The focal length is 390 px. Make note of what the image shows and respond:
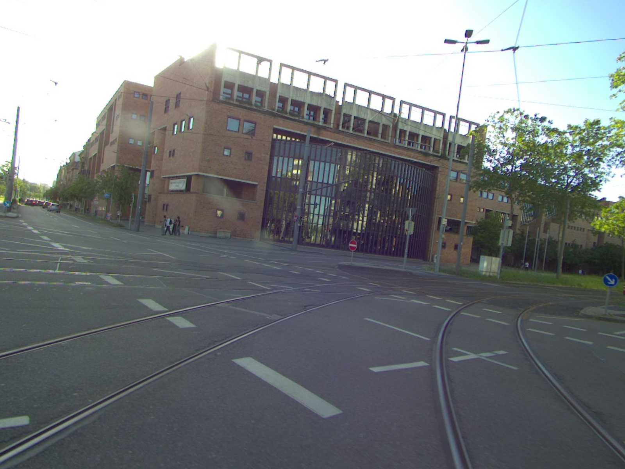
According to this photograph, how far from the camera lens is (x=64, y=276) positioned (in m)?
8.00

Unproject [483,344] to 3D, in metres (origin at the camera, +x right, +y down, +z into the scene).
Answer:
(3.08, 1.91, 6.96)

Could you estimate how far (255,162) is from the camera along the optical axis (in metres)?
44.0

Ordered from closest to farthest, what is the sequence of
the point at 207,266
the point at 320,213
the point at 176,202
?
the point at 207,266, the point at 176,202, the point at 320,213

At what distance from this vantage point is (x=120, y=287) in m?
7.57

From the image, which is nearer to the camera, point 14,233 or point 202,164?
point 14,233

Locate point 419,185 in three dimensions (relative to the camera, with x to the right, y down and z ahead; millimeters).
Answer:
(14122, -6167, 51219)

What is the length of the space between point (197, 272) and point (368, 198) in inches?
1446

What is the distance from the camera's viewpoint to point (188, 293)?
7.93 metres

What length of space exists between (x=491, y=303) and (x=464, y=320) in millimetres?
4997

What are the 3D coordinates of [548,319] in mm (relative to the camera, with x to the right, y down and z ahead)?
(6975, 2419, 11424)

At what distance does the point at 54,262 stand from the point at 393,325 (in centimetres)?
851

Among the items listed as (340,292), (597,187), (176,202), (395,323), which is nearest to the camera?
(395,323)

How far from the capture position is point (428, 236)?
54383 mm

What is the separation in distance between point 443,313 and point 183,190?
39994 mm

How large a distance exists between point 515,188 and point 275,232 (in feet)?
81.6

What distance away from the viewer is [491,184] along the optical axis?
99.0ft

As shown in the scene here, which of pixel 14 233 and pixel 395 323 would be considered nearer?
pixel 395 323

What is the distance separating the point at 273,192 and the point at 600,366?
1590 inches

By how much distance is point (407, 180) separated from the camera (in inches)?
1934

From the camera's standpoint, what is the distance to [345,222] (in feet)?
165

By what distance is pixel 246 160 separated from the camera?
156ft

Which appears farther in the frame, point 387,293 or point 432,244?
point 432,244
